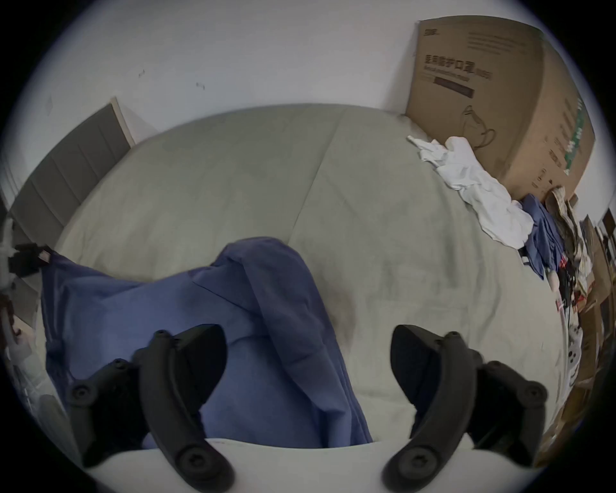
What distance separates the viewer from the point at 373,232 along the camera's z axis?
21.2 cm

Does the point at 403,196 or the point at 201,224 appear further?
the point at 403,196

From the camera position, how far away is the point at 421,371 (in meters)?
0.07

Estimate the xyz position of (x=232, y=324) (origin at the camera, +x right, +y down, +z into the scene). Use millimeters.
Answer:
(-85, 86, 183)

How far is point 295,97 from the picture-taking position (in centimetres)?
61.0

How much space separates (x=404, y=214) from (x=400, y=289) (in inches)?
4.53

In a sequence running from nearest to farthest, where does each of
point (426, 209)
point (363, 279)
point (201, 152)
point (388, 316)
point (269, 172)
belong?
point (388, 316), point (363, 279), point (426, 209), point (269, 172), point (201, 152)

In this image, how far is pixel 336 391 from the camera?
130mm

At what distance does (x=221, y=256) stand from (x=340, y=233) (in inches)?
5.50

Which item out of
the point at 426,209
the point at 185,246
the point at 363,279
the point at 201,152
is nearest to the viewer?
the point at 363,279

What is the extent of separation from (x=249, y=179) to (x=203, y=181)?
93 millimetres

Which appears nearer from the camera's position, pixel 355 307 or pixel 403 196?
pixel 355 307

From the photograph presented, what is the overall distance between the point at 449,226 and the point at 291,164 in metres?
0.28

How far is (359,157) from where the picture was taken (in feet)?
1.04

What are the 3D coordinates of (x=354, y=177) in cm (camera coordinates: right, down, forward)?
(7.5, -11.2, 27.5)

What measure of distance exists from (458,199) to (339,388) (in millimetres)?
355

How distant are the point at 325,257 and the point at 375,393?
0.470ft

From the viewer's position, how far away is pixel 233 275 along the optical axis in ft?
0.67

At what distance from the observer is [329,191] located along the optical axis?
0.836ft

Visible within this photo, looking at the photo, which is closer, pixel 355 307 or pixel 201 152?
pixel 355 307

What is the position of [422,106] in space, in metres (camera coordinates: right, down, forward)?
(0.441, -0.543, 0.472)

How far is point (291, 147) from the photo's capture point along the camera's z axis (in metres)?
0.34

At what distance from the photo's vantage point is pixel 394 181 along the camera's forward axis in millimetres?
275
